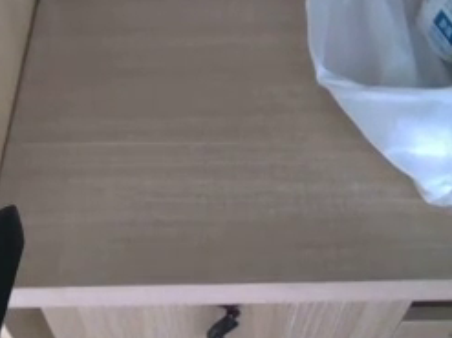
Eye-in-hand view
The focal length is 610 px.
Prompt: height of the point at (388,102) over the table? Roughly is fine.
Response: Relative to the table, the height of the point at (388,102) is 6 cm.

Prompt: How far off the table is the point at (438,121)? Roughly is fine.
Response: Relative to the table, the height of the point at (438,121) is 6 cm.

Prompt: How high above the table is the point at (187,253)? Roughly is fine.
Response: Measured up from the table, the point at (187,253) is at 0 cm.

